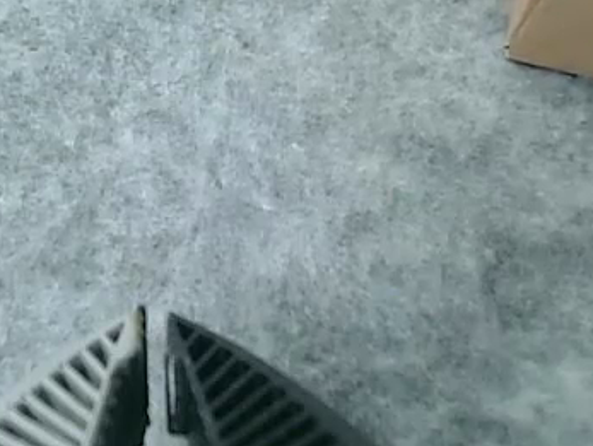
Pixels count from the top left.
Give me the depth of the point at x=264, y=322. 182 millimetres
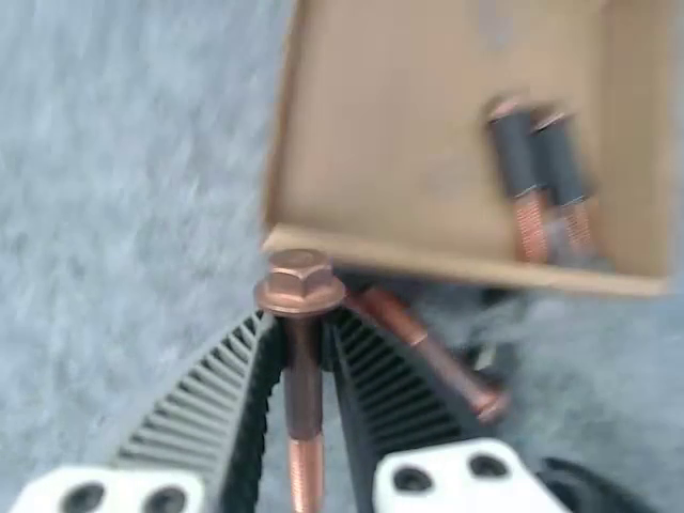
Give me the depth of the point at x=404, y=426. 86 millimetres
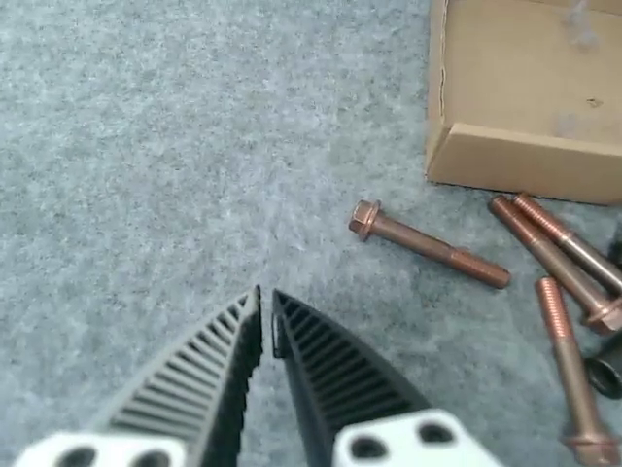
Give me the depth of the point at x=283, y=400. 160 millimetres
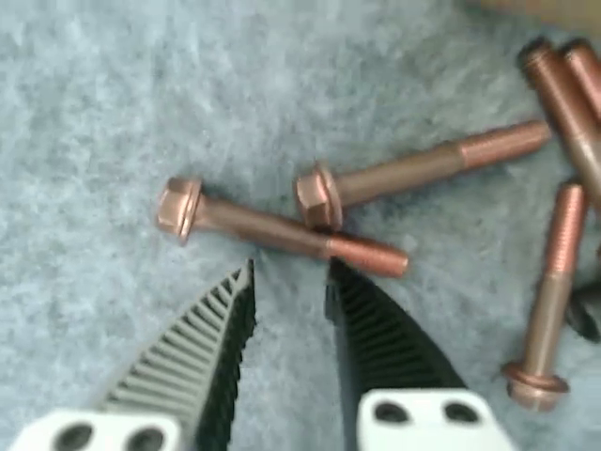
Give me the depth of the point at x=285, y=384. 147 millimetres
